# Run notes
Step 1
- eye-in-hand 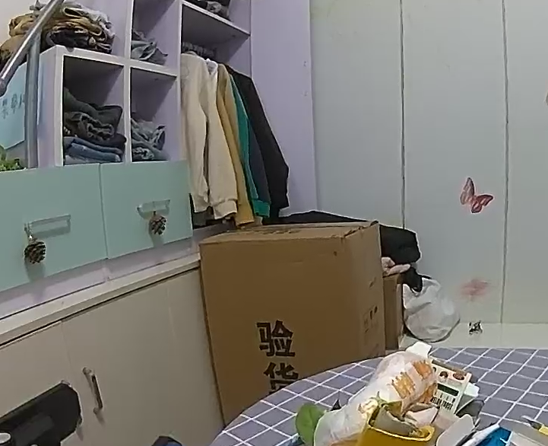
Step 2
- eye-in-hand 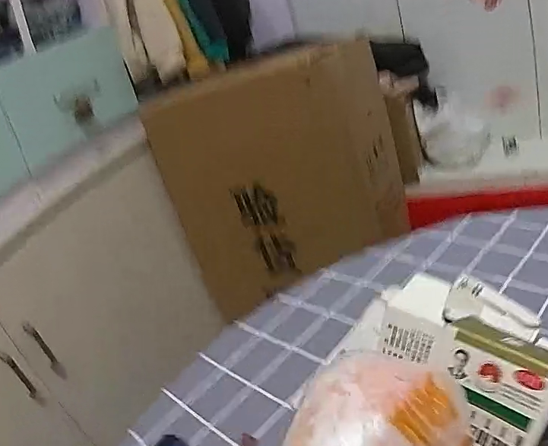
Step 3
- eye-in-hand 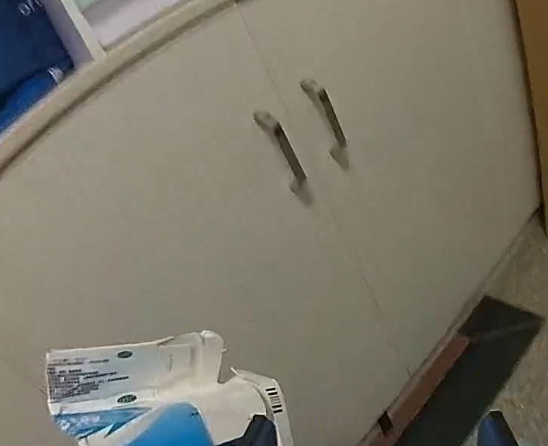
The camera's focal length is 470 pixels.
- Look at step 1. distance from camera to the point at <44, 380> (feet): 2.7
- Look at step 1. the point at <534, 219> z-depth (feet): 5.1
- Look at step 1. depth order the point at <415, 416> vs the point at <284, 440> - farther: point at <284, 440>
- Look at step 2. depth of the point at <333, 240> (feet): 3.2
